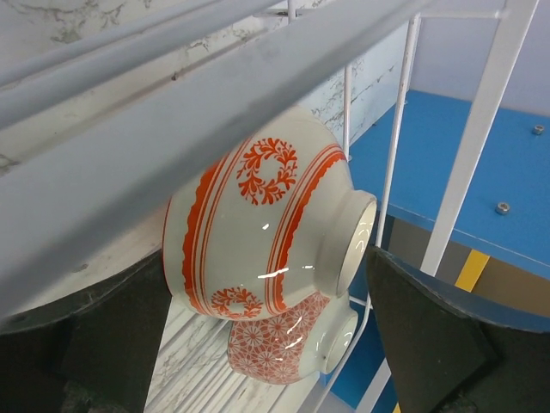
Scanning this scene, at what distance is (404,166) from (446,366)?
241 millimetres

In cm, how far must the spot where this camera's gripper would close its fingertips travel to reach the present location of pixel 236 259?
3.4

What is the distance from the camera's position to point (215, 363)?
27.9 centimetres

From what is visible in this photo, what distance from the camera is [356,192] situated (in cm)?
12.7

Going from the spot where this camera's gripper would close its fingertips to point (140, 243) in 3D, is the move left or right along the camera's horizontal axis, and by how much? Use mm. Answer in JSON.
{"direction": "left", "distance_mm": 65}

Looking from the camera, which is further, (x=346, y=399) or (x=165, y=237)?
(x=346, y=399)

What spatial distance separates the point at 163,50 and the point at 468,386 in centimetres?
14.8

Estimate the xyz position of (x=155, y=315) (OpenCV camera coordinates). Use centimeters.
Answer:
(-4.3, 4.0, 12.3)

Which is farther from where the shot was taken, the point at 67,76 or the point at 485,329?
the point at 67,76

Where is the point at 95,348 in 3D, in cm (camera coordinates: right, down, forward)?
(-4.4, 3.5, 8.3)

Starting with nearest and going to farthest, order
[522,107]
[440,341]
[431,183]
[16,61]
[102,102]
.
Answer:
[440,341], [16,61], [102,102], [431,183], [522,107]

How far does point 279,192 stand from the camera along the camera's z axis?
11.6 cm

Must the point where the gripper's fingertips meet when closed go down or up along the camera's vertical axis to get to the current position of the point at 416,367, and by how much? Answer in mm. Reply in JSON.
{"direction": "down", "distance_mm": 26}

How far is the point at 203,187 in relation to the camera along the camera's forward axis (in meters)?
0.116

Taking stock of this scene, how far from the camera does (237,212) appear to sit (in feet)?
0.379

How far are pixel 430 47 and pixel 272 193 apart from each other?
344 mm

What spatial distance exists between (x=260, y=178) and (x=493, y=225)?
0.204 metres

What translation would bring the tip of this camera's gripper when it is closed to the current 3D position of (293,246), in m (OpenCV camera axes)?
(0.009, -0.007, -0.031)

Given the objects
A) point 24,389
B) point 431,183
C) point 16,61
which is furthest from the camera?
point 431,183

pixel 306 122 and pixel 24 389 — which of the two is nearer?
pixel 24 389

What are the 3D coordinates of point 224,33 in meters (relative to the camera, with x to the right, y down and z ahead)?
(-0.024, -0.084, 0.161)

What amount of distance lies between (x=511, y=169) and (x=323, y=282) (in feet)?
0.812

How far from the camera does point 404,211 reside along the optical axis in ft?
0.848

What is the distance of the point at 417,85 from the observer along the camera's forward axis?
395 millimetres

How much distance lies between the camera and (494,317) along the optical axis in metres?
0.072

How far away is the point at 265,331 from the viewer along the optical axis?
0.207 meters

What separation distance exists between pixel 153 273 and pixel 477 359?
0.334ft
